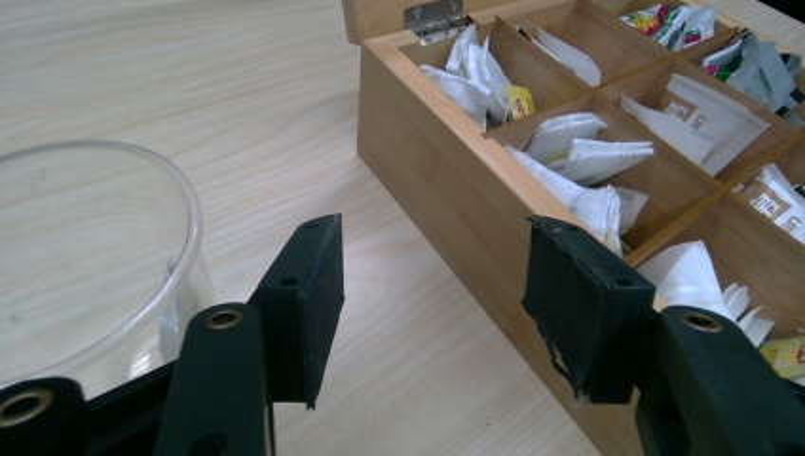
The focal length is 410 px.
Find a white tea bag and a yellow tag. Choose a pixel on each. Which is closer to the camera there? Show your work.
White tea bag: pixel (599, 158), depth ≈ 17.2 cm
Yellow tag: pixel (519, 94), depth ≈ 20.4 cm
Comparison: 17.2 < 20.4
Answer: white tea bag
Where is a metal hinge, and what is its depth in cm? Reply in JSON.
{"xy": [437, 21], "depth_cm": 21.6}
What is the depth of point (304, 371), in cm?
7.4
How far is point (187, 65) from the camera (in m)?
0.29
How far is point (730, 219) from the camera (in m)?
0.17
